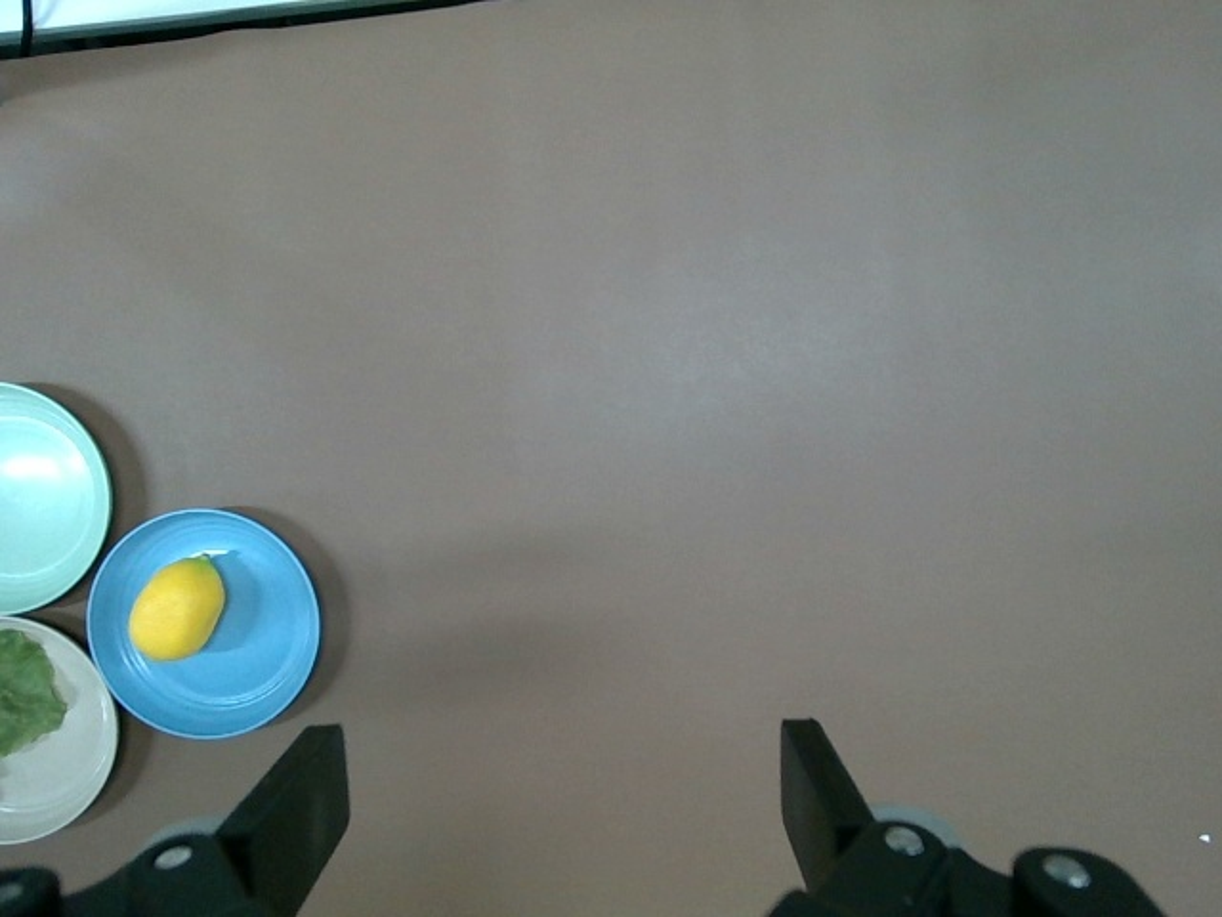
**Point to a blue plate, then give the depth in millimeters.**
(x=268, y=640), 635 mm

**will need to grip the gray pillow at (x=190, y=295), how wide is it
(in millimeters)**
The camera can't see the gray pillow from here.

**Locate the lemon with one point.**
(x=176, y=608)

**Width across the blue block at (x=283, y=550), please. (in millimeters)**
There isn't a blue block in this view.

